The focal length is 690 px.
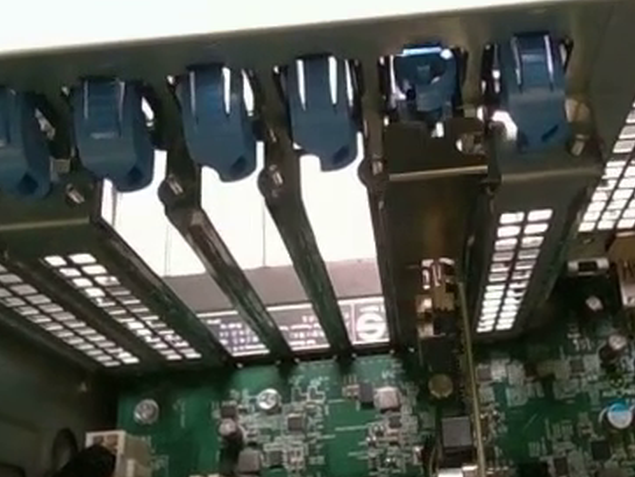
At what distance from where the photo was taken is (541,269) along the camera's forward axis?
0.176m

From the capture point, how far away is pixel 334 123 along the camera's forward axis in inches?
5.20

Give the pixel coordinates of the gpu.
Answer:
(472, 444)

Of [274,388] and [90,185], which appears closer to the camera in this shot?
[90,185]

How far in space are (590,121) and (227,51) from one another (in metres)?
0.073

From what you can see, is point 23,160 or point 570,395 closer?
point 23,160

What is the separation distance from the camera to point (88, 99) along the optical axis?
13.5cm

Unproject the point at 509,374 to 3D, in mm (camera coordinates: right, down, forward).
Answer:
(65, 46, 224)

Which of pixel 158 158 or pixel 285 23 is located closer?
pixel 285 23

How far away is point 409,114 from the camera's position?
13.9 centimetres

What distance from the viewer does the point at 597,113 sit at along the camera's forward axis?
14.7 centimetres

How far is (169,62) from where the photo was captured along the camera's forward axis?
13.0 centimetres

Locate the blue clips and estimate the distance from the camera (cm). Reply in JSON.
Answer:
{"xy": [421, 76], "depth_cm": 13.4}

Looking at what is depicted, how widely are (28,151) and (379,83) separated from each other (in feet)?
0.223

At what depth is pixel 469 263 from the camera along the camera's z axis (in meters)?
0.174

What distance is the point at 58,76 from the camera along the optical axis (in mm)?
133

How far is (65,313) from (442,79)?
116 millimetres

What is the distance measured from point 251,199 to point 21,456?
12.1cm

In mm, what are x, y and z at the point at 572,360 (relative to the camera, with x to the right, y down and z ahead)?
(86, 41, 222)
